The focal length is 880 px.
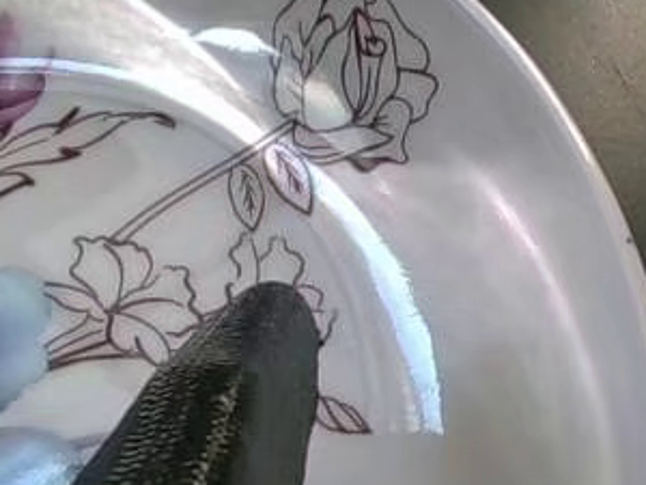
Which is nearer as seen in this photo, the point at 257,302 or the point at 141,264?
the point at 257,302

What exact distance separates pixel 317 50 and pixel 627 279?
6.4 cm

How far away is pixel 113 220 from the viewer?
0.14 metres

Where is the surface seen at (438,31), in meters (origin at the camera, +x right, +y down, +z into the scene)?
(0.017, -0.030, 0.124)

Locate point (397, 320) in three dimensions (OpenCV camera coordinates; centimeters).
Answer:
(1.1, 1.1, 12.5)

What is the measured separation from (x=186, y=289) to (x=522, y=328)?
0.05 metres

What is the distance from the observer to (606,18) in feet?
0.56

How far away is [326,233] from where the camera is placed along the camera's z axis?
133 mm

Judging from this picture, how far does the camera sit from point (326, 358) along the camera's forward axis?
0.416 ft

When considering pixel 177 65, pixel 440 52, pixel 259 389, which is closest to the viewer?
pixel 259 389

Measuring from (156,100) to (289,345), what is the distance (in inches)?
2.51

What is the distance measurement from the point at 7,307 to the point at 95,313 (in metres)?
0.01

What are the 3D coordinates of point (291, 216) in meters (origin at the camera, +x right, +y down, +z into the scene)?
(-0.005, -0.004, 0.136)

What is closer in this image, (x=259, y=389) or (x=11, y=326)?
(x=259, y=389)

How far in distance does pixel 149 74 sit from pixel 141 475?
94 millimetres

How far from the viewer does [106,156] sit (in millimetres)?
144

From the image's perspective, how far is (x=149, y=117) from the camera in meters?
0.15

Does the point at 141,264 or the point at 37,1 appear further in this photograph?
the point at 37,1

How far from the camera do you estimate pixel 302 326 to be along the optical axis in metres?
0.11

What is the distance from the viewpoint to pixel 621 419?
9.3 centimetres

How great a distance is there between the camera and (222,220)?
0.448ft

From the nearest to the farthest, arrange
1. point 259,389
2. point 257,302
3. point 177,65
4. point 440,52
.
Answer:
point 259,389 < point 257,302 < point 440,52 < point 177,65

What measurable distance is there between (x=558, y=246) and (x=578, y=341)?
0.042 ft
